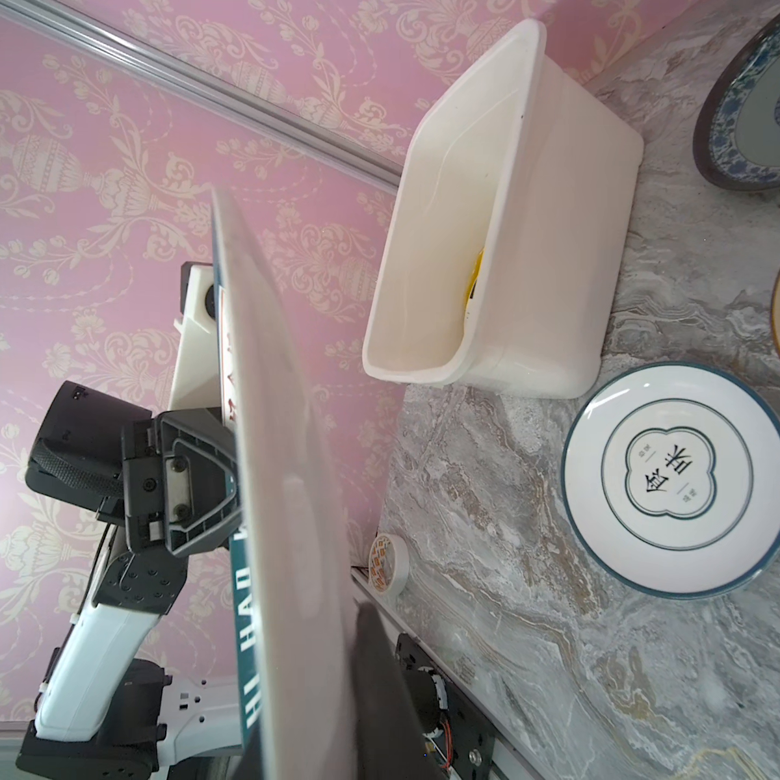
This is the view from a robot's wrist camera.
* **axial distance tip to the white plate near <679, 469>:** 0.234 m
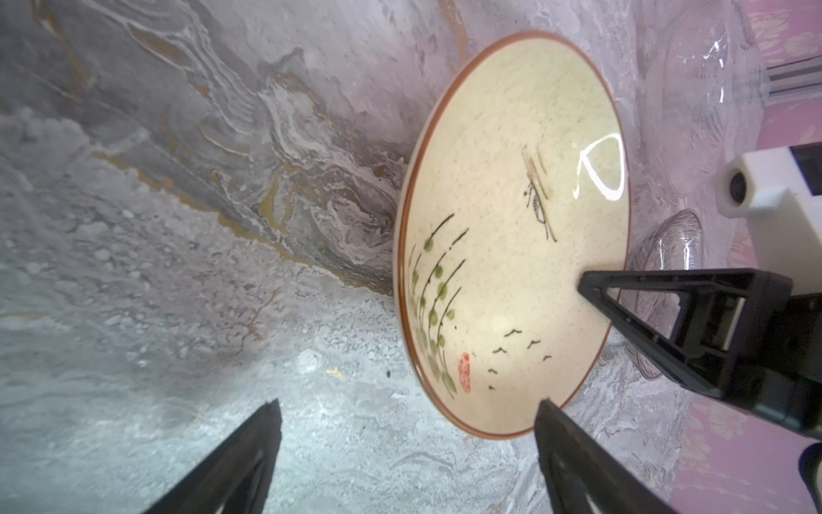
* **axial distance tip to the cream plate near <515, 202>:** 0.095 m
